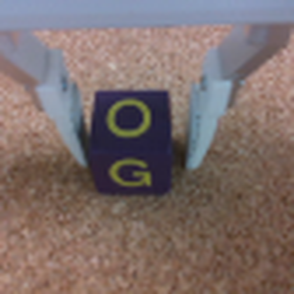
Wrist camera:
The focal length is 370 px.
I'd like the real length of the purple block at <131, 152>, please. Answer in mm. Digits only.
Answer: 49
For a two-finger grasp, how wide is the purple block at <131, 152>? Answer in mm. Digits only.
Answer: 34
